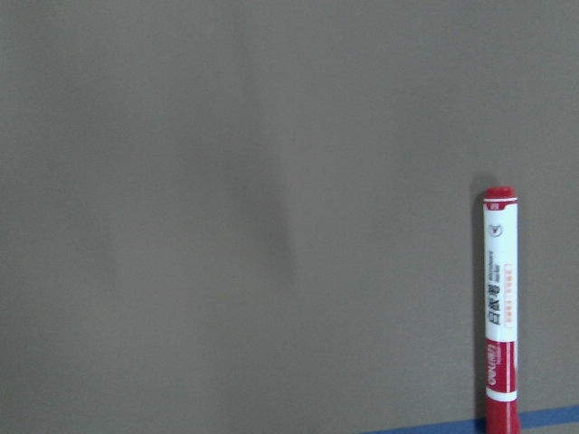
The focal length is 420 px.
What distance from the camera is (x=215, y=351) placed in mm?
221

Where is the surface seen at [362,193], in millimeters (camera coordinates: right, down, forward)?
(37, -13, 215)

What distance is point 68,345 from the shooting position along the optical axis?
21.9 cm

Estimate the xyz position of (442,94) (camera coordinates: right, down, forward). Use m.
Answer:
(0.077, -0.063, 0.211)

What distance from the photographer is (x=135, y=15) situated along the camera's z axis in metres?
0.207

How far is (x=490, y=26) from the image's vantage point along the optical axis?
21.0 centimetres

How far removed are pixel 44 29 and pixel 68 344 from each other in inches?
6.28

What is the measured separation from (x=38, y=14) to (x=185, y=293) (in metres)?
0.156

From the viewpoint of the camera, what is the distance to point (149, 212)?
0.702 feet

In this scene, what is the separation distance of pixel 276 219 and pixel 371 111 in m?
0.072

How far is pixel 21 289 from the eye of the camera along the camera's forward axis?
21.6 cm

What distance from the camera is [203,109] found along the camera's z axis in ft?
0.689

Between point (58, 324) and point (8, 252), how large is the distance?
0.044m

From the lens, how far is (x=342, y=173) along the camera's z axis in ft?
0.700

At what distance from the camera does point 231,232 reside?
21.6 centimetres

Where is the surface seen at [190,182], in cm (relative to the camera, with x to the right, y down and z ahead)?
(-5.0, -1.9, 21.3)

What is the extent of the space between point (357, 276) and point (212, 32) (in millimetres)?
143

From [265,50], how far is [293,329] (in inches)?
5.64
